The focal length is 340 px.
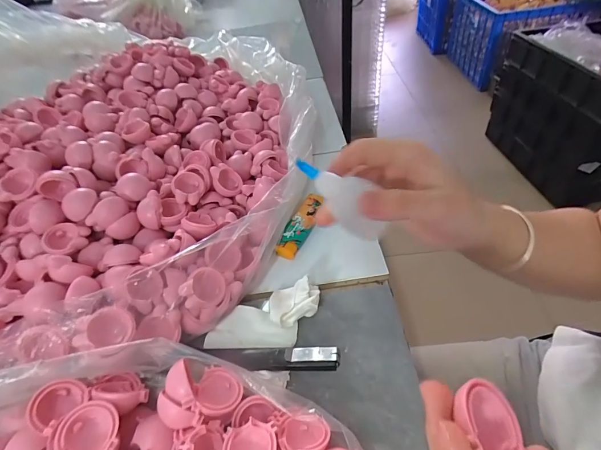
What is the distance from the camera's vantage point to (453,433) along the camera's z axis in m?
0.118

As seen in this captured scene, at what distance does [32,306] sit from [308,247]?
0.211 metres

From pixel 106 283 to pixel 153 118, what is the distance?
0.662 ft

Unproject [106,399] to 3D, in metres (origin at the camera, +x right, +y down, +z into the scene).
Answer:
(-0.112, 0.101, 0.198)

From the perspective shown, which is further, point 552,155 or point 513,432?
point 552,155

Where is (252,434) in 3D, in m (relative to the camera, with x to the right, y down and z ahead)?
(-0.027, 0.120, 0.196)

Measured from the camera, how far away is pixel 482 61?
2.038 metres

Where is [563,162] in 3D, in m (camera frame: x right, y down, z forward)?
(0.950, -0.226, 1.236)

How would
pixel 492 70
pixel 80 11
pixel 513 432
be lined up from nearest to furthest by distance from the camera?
pixel 513 432 < pixel 80 11 < pixel 492 70

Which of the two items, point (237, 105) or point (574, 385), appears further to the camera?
point (237, 105)

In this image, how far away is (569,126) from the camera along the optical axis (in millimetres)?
1230

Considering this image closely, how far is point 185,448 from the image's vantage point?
17.4 centimetres

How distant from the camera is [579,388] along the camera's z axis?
0.316m

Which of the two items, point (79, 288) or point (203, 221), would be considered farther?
point (203, 221)

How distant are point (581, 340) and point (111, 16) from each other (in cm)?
100.1

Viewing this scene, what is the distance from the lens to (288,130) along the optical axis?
407 millimetres

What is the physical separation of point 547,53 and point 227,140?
4.839ft

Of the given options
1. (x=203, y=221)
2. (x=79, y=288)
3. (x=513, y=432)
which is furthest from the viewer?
(x=203, y=221)

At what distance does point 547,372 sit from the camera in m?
0.348

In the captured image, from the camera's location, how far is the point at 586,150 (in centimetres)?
118.2

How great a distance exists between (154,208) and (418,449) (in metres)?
0.256

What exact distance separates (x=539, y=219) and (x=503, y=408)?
25.2cm

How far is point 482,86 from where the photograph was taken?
2.075m
